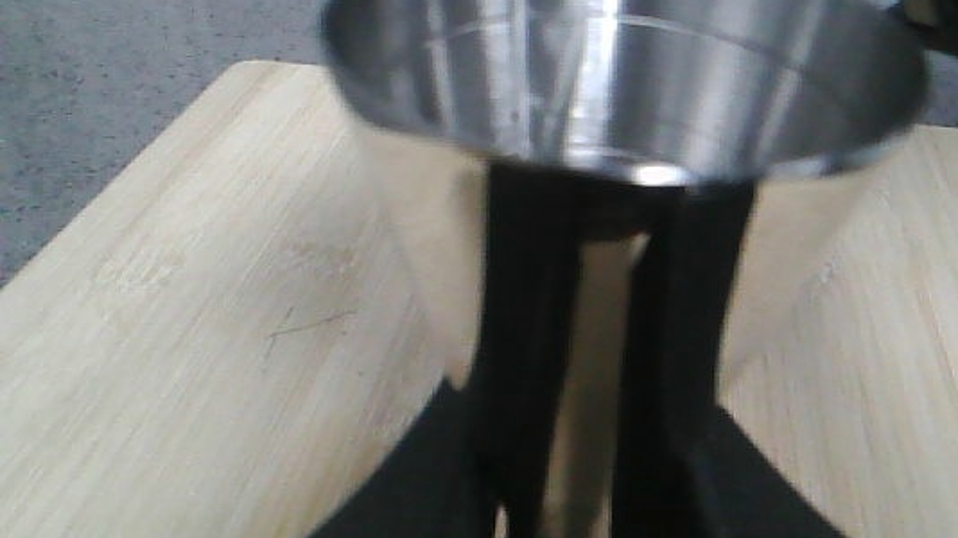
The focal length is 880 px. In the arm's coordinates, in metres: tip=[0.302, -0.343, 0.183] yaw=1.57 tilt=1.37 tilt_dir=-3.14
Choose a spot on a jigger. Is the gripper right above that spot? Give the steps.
Jigger: pixel (580, 192)
Where the gripper would land: below the image
Offset right in the image ≈ 0.000 m
Offset up in the image ≈ -0.036 m, after correcting for the viewing angle (in raw pixels, the point is above the landing spot)
Image right, in the arm's axes = (cos(yaw), sin(yaw)) = (cos(1.57), sin(1.57)) = (0.001, 1.000)
Image up, in the arm's axes = (-sin(yaw), cos(yaw)) = (-1.000, 0.001)
Move = offset right · image right + offset up · image up = 0.000 · (0.001, 1.000) + (-0.036) · (-1.000, 0.001) = (0.036, 0.000) m
Goal = tip + move = (0.302, -0.343) + (0.036, 0.000) = (0.338, -0.343) m
Distance to move = √(0.036² + 0.000²) = 0.036 m
Lined up (within 0.02 m)? 0.036 ≥ 0.02, so no
